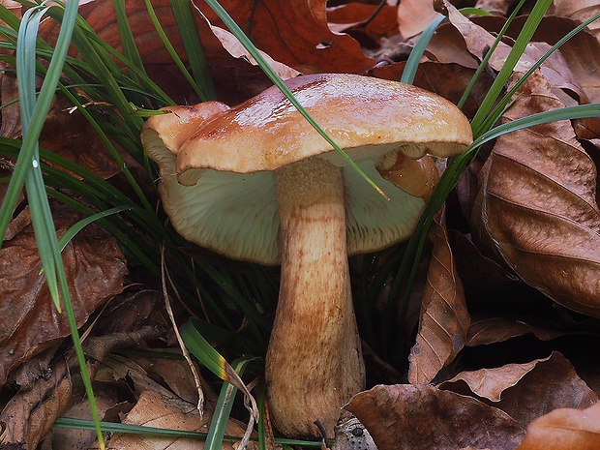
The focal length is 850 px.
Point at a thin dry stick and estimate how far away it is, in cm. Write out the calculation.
Pixel: (178, 336)
Edges: (161, 247), (201, 415)
Span in pixels = √((201 − 161)² + (415 − 247)²) = 173 px
Real span ≈ 4.7 cm
Depth = focal length × real span ÷ span in pixels = 850 × 4.7 ÷ 173 = 23.1 cm
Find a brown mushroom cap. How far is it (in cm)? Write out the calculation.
Pixel: (285, 137)
Edges: (163, 190), (467, 126)
Span in pixels = √((467 − 163)² + (190 − 126)²) = 311 px
Real span ≈ 8.4 cm
Depth = focal length × real span ÷ span in pixels = 850 × 8.4 ÷ 311 = 23.0 cm
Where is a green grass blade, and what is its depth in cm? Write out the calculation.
Pixel: (158, 431)
Edges: (55, 423), (318, 444)
Span in pixels = √((318 − 55)² + (444 − 423)²) = 264 px
Real span ≈ 7.2 cm
Depth = focal length × real span ÷ span in pixels = 850 × 7.2 ÷ 264 = 23.2 cm
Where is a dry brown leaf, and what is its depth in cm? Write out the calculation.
Pixel: (439, 312)
Edges: (428, 381), (443, 219)
Span in pixels = √((443 − 428)² + (381 − 219)²) = 163 px
Real span ≈ 4.8 cm
Depth = focal length × real span ÷ span in pixels = 850 × 4.8 ÷ 163 = 25.0 cm
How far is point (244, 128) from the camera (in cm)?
22.0
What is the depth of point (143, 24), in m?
0.278
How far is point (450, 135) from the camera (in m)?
0.219
